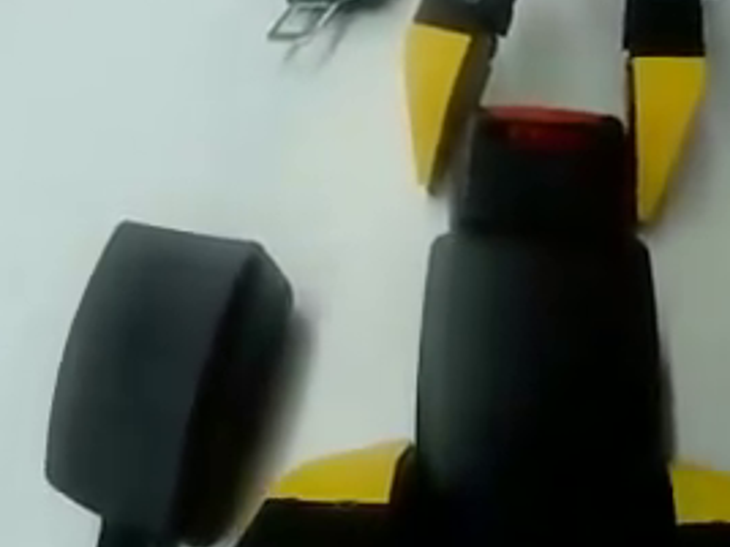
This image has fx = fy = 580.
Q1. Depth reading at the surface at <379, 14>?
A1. 24 centimeters.

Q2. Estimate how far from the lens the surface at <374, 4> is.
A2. 25 centimeters.

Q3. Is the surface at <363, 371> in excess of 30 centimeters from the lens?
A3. No.

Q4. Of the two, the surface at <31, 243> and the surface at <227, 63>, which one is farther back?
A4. The surface at <227, 63>.

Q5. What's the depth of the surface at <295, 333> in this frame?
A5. 16 centimeters.

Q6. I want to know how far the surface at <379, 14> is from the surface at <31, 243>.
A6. 18 centimeters.

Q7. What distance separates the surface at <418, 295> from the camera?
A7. 16 centimeters.

